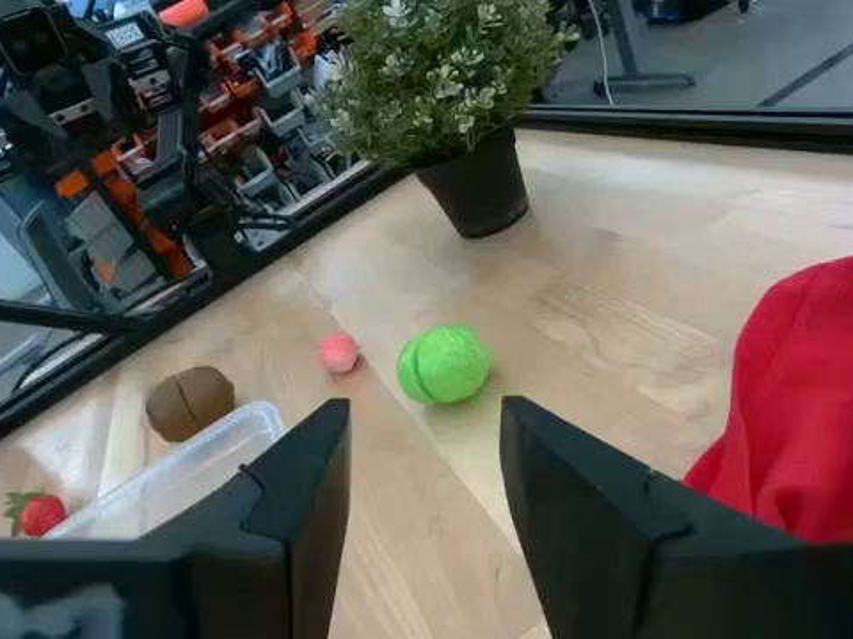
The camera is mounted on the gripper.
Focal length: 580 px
Query: For someone standing behind the camera and facing the same way, is the green ball at (443, 361) to their right or left of the brown oval toy fruit at (191, 400)?
Result: right
Query: Which sits closer to the frame's right border: the brown oval toy fruit at (191, 400) or the bushy potted plant at (439, 71)?
Result: the bushy potted plant
